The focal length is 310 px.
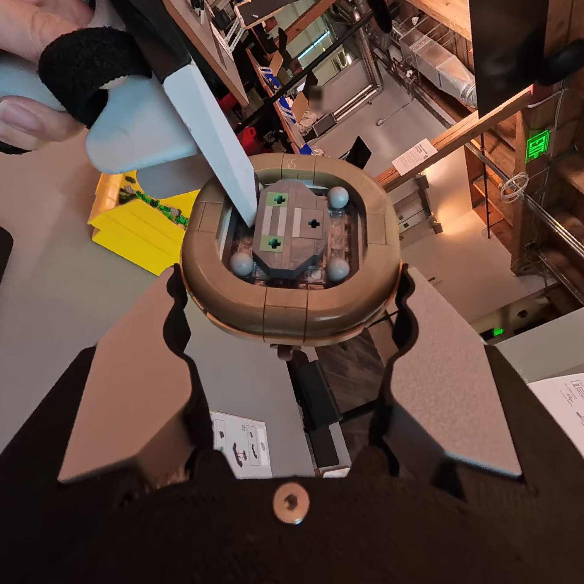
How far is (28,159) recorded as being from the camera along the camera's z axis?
15.08 inches

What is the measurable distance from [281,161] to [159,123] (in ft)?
0.178

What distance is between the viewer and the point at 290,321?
4.63 inches

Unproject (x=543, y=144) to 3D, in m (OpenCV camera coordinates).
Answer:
(2.873, -1.699, 3.487)

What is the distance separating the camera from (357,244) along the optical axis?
13.8cm

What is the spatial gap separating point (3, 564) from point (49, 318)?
33.0 cm

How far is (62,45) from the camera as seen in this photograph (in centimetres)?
11.2

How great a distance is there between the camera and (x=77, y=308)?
34.3 cm

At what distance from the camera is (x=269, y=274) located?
0.128m

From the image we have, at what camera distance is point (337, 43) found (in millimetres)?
2635

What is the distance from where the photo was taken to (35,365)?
11.13 inches

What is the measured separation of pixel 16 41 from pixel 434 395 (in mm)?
189

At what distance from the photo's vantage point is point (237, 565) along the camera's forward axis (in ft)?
0.147

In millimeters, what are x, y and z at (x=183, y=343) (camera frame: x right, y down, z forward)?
(-37, 17, 106)

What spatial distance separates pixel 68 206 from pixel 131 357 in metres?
0.419

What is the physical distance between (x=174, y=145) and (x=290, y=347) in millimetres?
102

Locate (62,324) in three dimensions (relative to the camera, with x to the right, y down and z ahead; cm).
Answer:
(-23.3, 3.2, 32.0)
